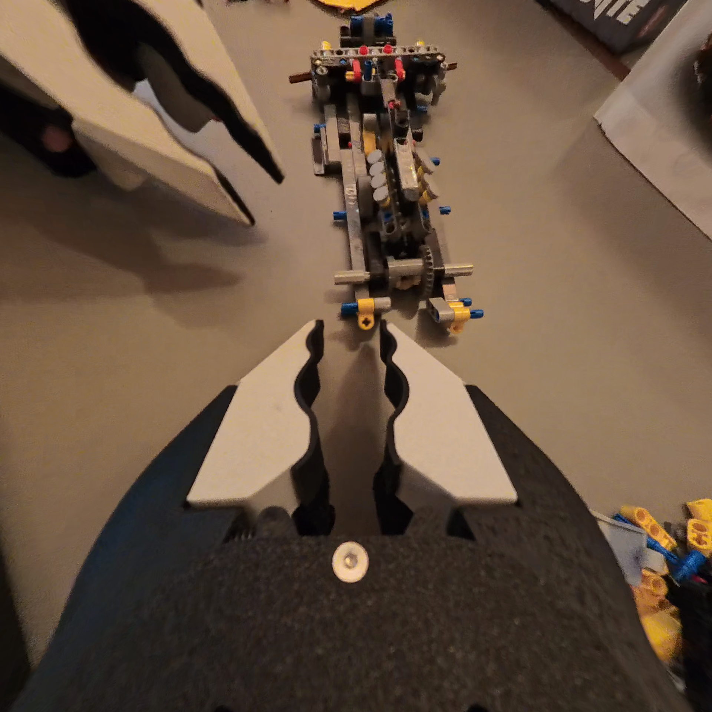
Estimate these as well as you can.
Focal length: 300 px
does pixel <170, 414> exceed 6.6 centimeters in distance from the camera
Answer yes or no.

Yes

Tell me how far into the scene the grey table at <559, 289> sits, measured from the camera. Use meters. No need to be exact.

0.19 meters

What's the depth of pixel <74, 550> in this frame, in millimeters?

124 millimeters

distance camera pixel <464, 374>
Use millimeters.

166 millimeters

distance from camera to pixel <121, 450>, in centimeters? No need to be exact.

14 centimeters

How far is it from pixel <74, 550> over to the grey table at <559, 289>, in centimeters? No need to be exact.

28 centimeters

